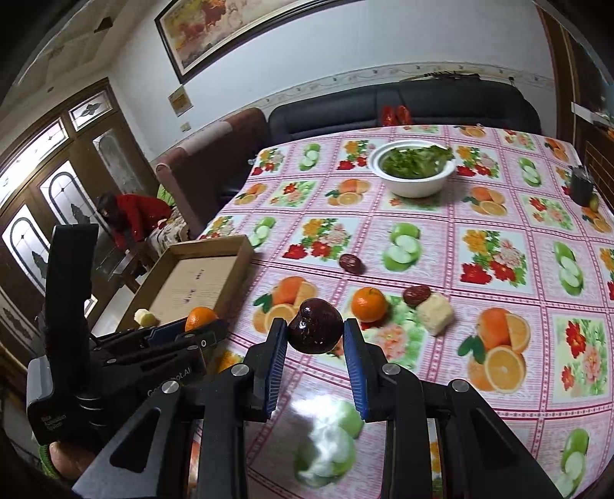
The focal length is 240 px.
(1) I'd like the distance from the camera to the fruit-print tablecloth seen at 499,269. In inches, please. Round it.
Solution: Roughly 9 in
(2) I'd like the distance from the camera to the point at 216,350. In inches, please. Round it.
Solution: Roughly 10 in
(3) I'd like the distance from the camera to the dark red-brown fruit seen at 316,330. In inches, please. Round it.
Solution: Roughly 5 in
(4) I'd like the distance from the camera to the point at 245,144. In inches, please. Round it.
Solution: Roughly 61 in
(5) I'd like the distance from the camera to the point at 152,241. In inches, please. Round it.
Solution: Roughly 72 in
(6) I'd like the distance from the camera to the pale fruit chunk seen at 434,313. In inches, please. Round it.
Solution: Roughly 8 in
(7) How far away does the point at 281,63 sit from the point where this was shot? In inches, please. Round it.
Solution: Roughly 51 in
